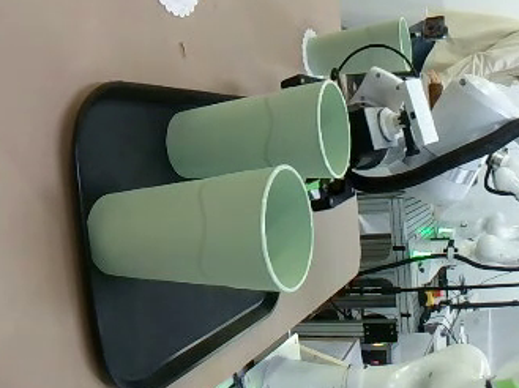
Guess the length of the cups. Judging from the image, the cups are about 0.170m long.
Does the cups have a width larger than 0.1m? No
Say the depth of the cups. From the look of it, the cups are 0.361m from the camera.
